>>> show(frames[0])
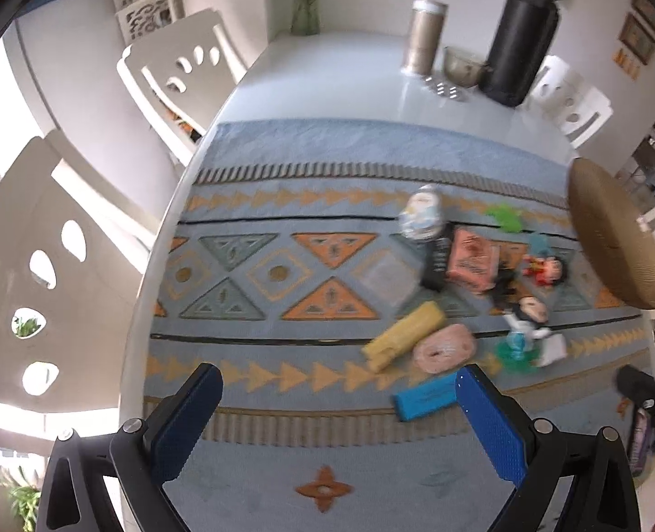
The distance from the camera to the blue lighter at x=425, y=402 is 190 mm.
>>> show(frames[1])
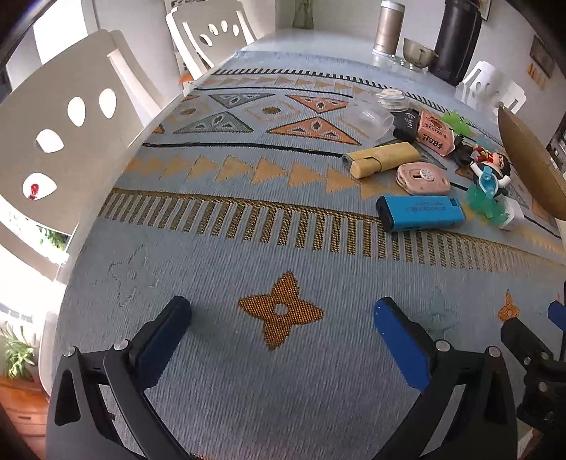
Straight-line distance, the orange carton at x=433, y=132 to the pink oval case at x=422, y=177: 78 mm.
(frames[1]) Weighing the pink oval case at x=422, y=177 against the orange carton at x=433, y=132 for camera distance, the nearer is the pink oval case.
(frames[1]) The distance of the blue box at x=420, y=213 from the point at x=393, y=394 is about 116 mm.
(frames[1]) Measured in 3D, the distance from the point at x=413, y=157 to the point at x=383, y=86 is 199 mm.
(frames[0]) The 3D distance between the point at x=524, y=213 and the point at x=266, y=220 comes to 328 mm.
